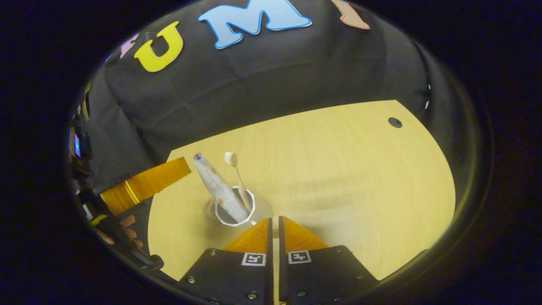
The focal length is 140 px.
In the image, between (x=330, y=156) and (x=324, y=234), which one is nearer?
(x=324, y=234)

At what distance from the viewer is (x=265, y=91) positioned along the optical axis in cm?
48.5

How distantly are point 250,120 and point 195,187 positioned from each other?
410 mm

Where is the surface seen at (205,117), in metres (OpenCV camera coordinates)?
(-0.302, -0.271, 0.601)

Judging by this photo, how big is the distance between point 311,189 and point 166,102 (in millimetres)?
777

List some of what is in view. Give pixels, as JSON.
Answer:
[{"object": "cup", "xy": [252, 199]}]

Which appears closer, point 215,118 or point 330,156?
point 330,156

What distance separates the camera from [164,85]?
16.46 inches

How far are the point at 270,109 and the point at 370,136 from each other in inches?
16.26

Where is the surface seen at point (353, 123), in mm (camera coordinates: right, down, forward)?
(276, -153, 366)

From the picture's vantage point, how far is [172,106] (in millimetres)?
535

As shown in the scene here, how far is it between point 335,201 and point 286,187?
11.8 cm

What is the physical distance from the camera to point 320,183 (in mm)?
293

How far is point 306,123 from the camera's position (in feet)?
1.409

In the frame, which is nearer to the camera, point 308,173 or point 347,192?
point 347,192

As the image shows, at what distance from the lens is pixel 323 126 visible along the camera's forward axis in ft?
1.300

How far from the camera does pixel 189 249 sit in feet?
0.862

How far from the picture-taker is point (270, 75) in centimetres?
42.2
